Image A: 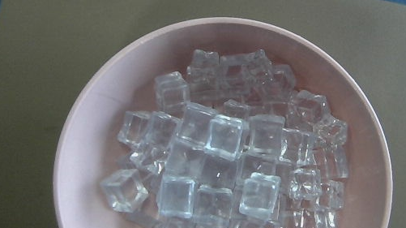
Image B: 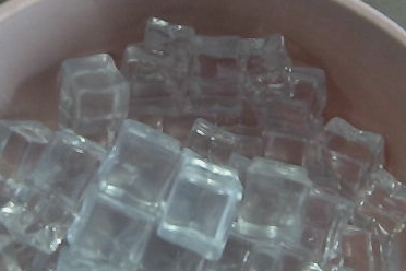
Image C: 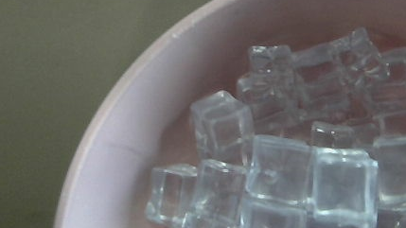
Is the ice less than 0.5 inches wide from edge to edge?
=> No.
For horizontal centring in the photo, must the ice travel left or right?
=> Left.
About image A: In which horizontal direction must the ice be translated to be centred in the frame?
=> Right.
